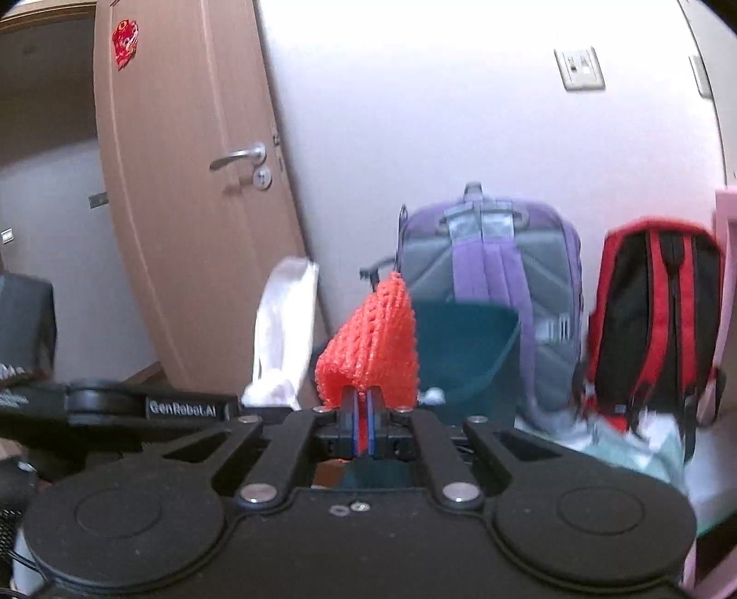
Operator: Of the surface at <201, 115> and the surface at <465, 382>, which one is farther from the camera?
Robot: The surface at <201, 115>.
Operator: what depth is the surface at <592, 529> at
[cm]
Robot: 3.8 centimetres.
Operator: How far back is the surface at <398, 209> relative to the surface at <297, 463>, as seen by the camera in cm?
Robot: 68.7 centimetres.
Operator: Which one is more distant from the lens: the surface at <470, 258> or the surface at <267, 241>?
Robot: The surface at <267, 241>.
